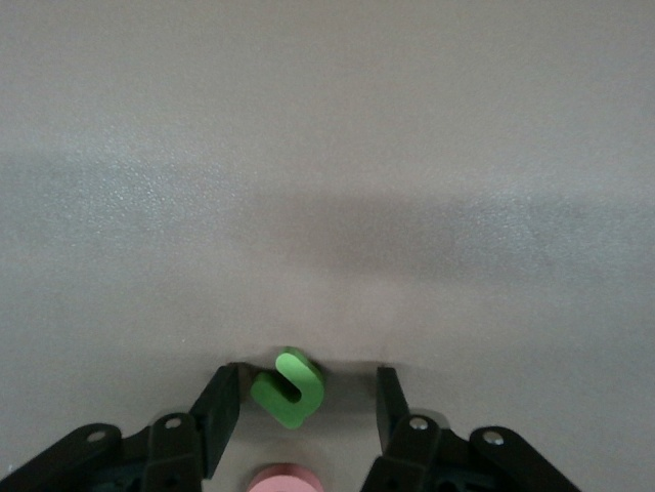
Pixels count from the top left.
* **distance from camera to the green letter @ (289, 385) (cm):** 15.7
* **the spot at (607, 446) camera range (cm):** 16.1
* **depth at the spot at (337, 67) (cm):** 14.6
